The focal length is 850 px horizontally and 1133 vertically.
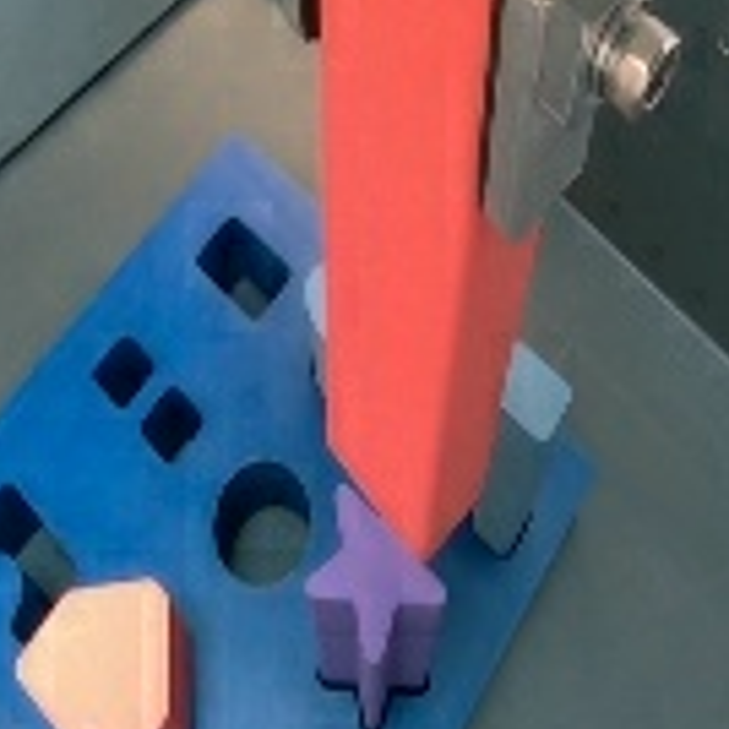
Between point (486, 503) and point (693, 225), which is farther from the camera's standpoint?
point (693, 225)

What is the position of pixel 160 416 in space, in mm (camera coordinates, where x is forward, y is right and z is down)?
(412, -97, 18)

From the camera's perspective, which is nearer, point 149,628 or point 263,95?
point 149,628

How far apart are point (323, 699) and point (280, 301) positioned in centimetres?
14.1

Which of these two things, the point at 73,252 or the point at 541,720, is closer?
the point at 541,720

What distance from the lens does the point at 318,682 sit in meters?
0.363

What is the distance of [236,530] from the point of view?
0.420 meters

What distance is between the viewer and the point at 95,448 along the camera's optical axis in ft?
1.298

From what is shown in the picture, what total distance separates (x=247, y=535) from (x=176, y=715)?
10.0 centimetres

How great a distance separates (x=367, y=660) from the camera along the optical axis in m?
0.268

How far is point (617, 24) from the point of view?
11.0cm

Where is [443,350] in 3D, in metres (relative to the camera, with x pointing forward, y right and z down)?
(0.173, 0.016, -0.002)

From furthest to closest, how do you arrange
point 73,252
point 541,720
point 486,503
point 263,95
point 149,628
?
point 263,95, point 73,252, point 541,720, point 486,503, point 149,628

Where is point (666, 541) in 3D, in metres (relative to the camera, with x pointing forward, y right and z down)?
(0.432, 0.152, 0.066)

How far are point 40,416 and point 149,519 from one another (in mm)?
67

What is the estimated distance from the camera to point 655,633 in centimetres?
41.8

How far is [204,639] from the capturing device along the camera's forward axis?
14.52 inches

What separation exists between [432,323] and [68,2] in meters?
0.422

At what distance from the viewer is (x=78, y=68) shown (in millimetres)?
518

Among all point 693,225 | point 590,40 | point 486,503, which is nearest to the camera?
point 590,40

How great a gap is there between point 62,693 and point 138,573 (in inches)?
2.69

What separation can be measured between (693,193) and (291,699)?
0.275m

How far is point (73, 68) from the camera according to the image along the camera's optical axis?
51.6 cm
